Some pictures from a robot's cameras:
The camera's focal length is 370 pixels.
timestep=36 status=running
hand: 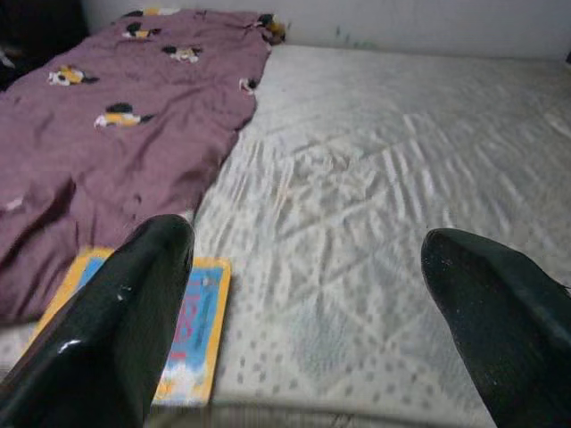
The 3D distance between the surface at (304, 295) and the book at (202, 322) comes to 128mm.
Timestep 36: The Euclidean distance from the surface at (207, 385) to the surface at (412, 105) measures 862mm.
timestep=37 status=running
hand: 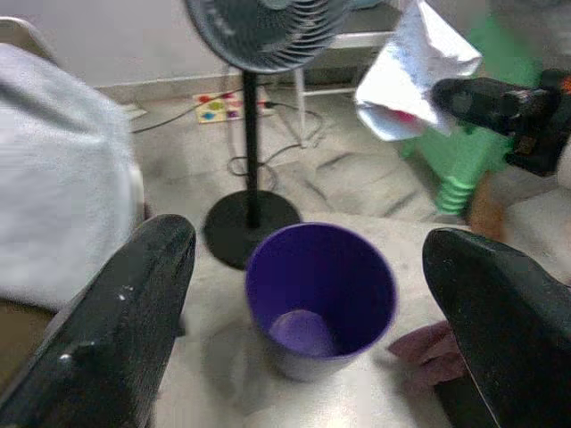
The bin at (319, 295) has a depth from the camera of 874mm.
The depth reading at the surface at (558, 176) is 239mm.
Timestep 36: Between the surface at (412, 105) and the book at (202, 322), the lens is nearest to the book at (202, 322).
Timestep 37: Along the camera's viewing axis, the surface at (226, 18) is 539mm out.
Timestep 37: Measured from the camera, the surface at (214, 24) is 536mm away.
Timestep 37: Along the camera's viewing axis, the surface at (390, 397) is 823mm out.
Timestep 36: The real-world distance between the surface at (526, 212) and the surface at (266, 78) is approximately 766mm.
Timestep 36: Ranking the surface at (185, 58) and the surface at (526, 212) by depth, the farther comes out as the surface at (185, 58).
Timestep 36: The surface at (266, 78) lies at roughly 1066mm from the camera.
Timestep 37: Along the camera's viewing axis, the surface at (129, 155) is 311mm out.
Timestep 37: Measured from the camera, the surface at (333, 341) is 867mm away.
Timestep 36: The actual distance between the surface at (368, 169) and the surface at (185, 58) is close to 734mm.
